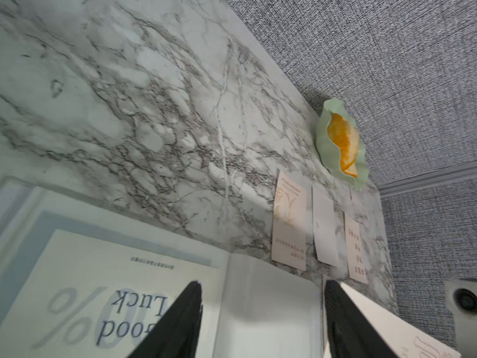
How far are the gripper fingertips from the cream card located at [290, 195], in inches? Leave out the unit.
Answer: 12.0
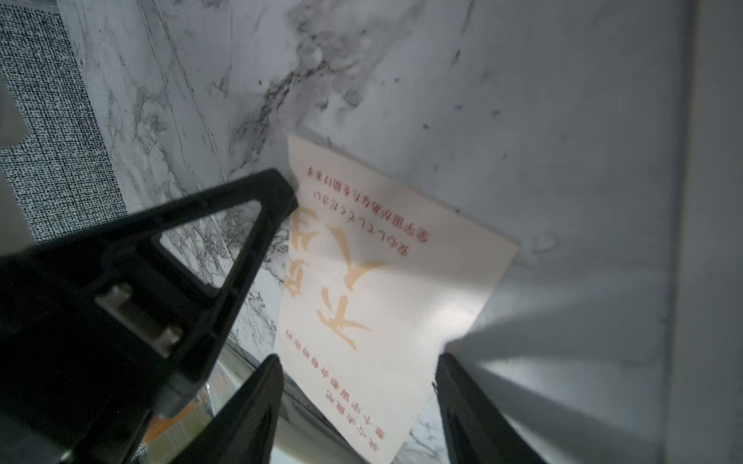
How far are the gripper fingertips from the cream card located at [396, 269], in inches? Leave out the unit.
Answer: 1.5
